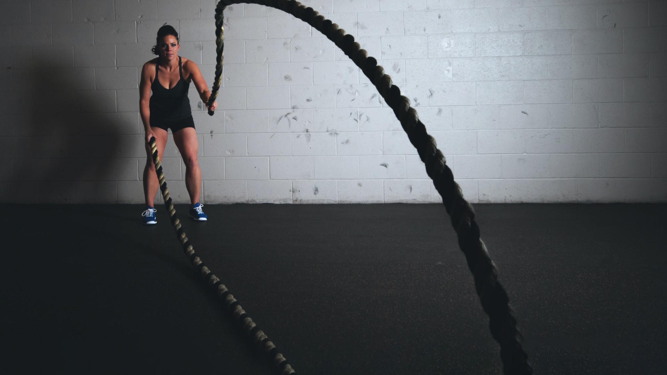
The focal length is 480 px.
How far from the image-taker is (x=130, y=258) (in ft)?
7.78

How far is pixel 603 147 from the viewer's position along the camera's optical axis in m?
4.09

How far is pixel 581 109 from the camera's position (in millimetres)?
4086

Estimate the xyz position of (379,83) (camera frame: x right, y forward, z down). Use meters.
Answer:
(0.08, 0.87, -0.19)

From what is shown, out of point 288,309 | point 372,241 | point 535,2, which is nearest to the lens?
point 288,309

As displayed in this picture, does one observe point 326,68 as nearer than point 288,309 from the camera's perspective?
No

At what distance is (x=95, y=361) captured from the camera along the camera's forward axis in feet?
4.02

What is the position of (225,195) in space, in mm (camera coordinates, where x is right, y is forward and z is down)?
(-983, 4410, 71)

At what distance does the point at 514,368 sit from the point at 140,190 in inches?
170

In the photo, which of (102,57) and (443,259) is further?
(102,57)

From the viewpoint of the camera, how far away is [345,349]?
1275 millimetres

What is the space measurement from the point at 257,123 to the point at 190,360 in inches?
130

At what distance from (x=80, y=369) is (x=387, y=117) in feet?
11.2

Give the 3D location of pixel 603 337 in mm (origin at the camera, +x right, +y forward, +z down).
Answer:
(744, 1327, 413)

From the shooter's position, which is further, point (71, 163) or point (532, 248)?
point (71, 163)

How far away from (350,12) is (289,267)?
2791 mm

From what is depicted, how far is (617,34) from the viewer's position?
159 inches

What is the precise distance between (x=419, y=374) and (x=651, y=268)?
1.51 meters

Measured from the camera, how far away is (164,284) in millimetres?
1924

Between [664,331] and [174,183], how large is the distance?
152 inches

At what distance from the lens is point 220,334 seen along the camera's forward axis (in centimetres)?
140

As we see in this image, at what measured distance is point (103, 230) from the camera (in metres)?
3.16

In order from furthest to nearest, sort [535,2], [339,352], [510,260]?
1. [535,2]
2. [510,260]
3. [339,352]
